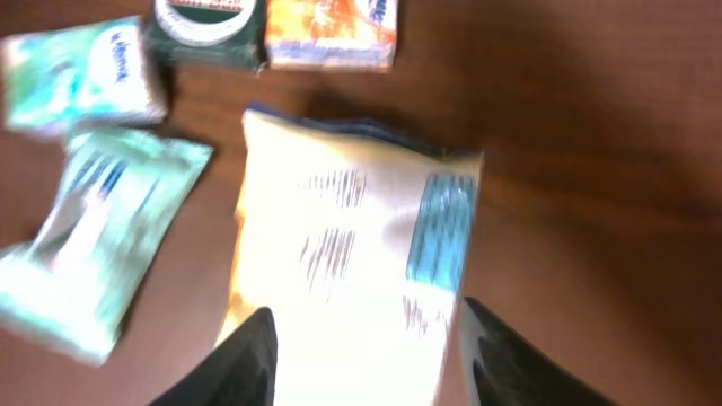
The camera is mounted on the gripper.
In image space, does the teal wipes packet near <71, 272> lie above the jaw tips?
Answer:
yes
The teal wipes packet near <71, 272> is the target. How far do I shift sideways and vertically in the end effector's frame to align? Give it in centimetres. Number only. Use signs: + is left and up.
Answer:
[+13.9, -3.3]
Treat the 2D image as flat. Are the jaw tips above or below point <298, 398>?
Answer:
above
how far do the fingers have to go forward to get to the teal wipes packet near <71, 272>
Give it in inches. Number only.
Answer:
2.9
